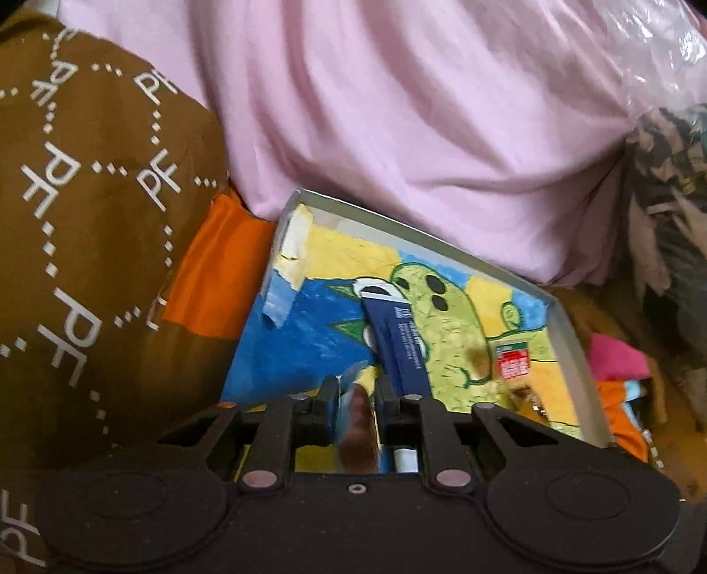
- What's the z-distance of the shallow grey tray at (570, 345) from the camera?
- 33.9 cm.
- What distance is the red-labelled quail egg packet at (513, 362) from the camera at?
- 26.9 cm.
- how much behind the spot at pixel (230, 256) is the spot at pixel (390, 161)
- 6.4 cm.
- How much distance separates the camera from the brown patterned cushion at (89, 243)?
- 10.6 cm.
